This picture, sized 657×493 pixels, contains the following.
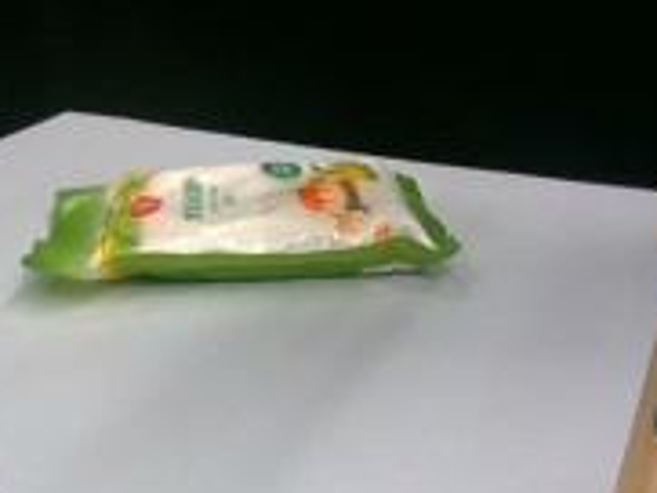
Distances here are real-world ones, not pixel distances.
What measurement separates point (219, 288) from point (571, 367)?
172 millimetres

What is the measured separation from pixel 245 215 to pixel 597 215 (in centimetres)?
21.9

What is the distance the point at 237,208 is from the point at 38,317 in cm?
12.4

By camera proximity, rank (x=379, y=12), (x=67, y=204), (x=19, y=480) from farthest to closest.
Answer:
1. (x=379, y=12)
2. (x=67, y=204)
3. (x=19, y=480)

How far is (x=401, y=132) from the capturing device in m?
0.888

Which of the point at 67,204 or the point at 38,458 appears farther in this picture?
the point at 67,204

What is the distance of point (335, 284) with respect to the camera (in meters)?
0.419

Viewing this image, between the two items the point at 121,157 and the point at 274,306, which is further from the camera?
the point at 121,157

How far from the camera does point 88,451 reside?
290 mm

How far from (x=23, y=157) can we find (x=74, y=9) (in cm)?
77.8

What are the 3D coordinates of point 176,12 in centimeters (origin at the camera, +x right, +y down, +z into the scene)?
(-21.6, -33.0, 109.3)

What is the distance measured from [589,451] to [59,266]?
0.841 ft

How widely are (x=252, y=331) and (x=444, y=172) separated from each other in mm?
246

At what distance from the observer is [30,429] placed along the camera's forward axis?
300 mm

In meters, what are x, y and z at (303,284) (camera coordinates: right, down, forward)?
(-0.015, 0.020, 0.418)

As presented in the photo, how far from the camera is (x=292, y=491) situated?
0.278 m

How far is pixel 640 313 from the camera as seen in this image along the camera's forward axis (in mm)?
398

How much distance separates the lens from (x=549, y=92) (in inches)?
30.73

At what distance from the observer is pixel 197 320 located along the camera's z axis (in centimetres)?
38.2

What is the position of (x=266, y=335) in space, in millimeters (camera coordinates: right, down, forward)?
(-30, 42, 370)

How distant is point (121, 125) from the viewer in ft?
2.220

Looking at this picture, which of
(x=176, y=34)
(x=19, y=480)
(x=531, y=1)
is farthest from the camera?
(x=176, y=34)

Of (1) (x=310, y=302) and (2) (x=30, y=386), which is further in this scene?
(1) (x=310, y=302)
